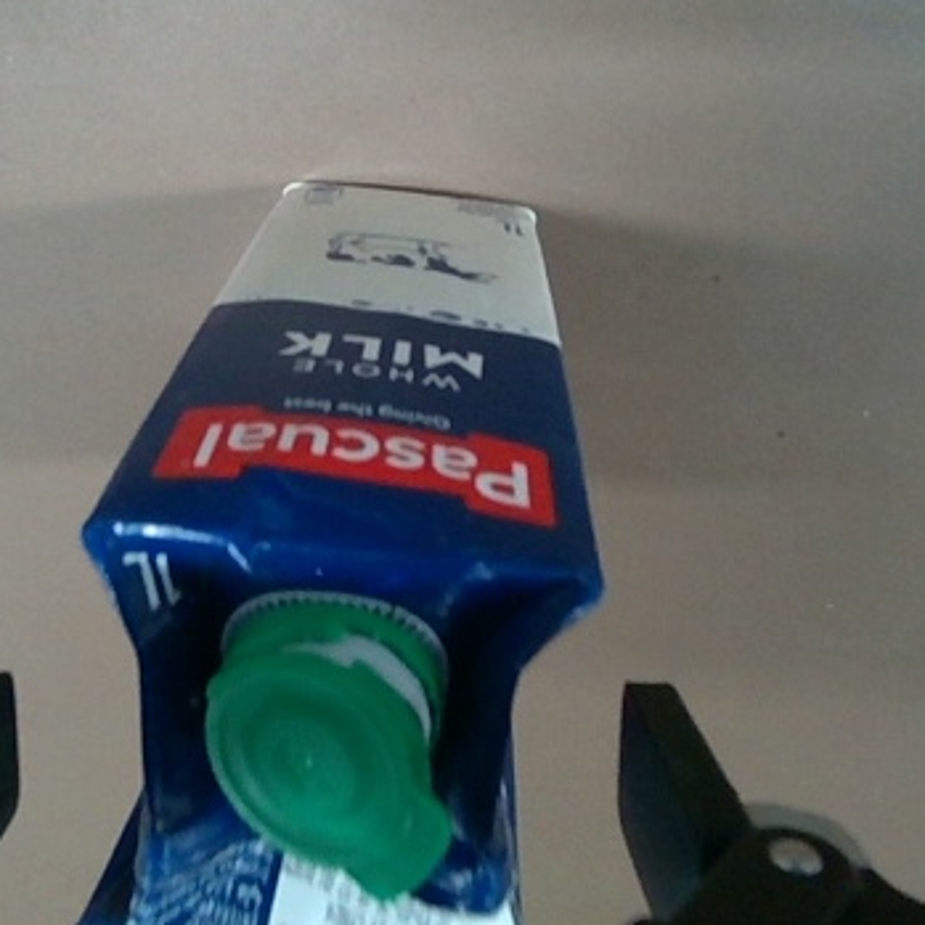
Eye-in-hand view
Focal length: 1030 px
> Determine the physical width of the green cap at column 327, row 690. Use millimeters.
26
